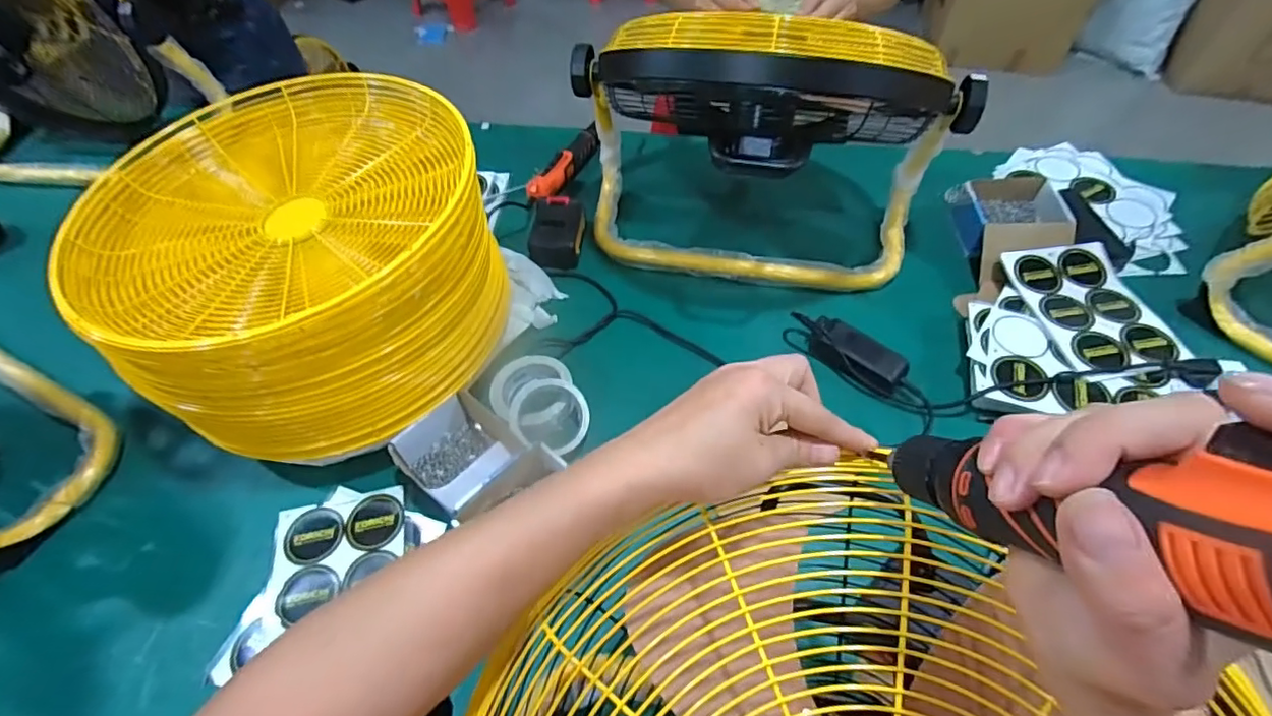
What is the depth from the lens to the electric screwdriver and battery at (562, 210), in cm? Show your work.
Edge pixels: (594, 122), (567, 270)
True size across the view ~ 25.9 cm
Size in pixels = sqrt((594 - 567)**2 + (270 - 122)**2) = 150 px
Focal length ~ 580 px
Depth = focal length * true size / size in pixels = 580 * 25.9 / 150 = 100.1 cm
